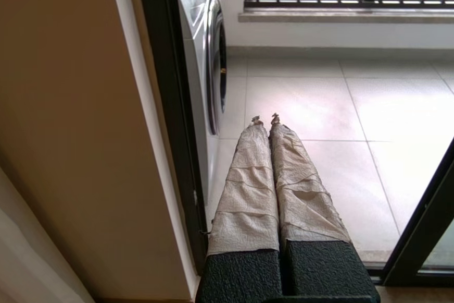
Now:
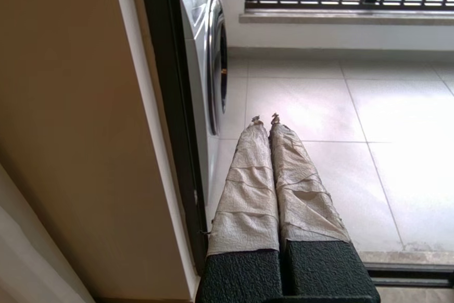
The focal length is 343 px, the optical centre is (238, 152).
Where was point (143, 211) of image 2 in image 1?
[142, 212]
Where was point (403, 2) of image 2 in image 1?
[402, 1]
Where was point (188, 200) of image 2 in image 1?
[188, 199]
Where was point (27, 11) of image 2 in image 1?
[23, 12]
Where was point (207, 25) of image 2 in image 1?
[206, 25]
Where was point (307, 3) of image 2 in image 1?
[307, 2]
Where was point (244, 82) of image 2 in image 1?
[243, 81]
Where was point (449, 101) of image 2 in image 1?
[449, 99]
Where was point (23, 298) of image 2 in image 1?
[22, 300]
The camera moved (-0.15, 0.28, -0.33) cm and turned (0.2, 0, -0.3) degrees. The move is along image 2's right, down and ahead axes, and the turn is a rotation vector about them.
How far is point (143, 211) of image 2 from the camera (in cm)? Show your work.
In image 1: (142, 212)
Lens distortion: small
Corrected for the turn = (142, 212) rotated by (-0.2, 0, 0.3) degrees = (142, 213)
Disparity in y = 213 - 211 = 2 px, too small to triangulate
Depth ~ 69.3 cm
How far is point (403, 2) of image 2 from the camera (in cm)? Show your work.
In image 1: (402, 1)
Lens distortion: small
Corrected for the turn = (402, 1) rotated by (-0.2, 0, 0.3) degrees = (403, 3)
Disparity in y = 3 - 2 = 1 px, too small to triangulate
Depth ~ 205.2 cm
